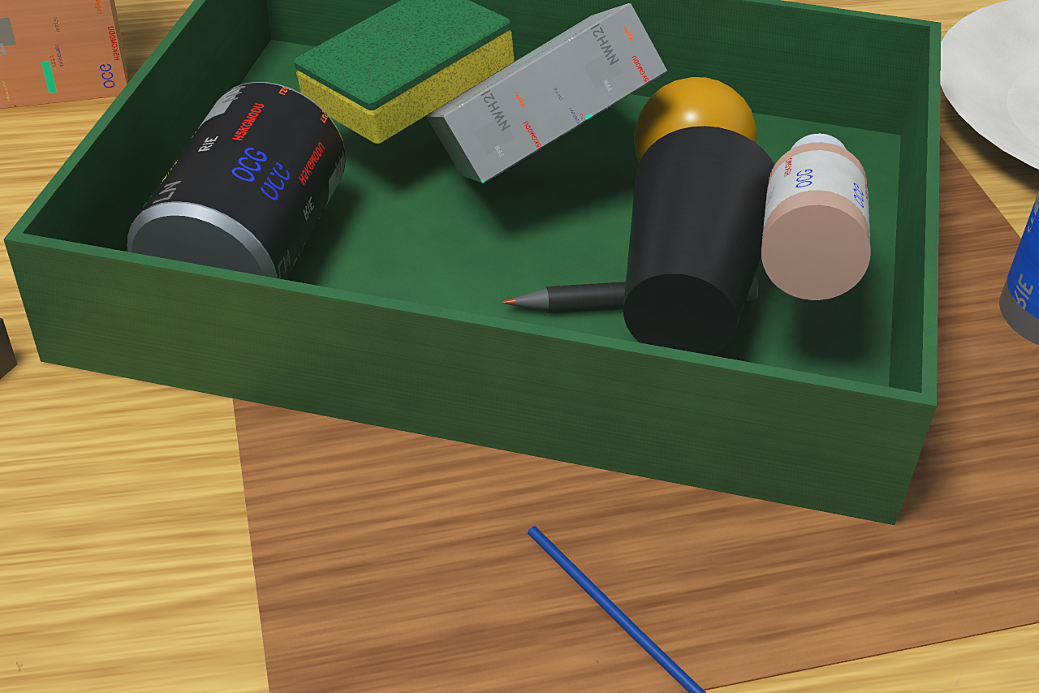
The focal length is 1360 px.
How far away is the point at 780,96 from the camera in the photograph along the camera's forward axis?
79.6 cm

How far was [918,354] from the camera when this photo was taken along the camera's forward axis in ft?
1.868

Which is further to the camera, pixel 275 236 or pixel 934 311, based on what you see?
pixel 275 236

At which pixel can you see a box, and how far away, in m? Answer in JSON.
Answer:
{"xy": [547, 93], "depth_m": 0.669}

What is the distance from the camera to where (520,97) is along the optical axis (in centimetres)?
66.7

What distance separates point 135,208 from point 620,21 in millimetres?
266

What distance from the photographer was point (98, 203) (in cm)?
66.3

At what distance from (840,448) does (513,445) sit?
143 mm

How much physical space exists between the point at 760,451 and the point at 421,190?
0.864 ft

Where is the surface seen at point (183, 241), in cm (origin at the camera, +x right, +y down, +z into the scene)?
(-15.4, -4.8, 62.3)

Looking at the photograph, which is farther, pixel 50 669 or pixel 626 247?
pixel 626 247

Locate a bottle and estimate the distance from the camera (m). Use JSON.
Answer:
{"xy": [816, 220], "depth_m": 0.584}

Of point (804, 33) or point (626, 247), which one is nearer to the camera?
point (626, 247)

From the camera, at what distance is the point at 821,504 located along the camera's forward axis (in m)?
0.590

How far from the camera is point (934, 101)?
0.692m

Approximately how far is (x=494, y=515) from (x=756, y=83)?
341 mm

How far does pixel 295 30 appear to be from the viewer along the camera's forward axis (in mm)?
841

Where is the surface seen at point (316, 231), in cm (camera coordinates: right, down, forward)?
(-10.7, -6.0, 71.6)

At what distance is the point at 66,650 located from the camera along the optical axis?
53.3 centimetres
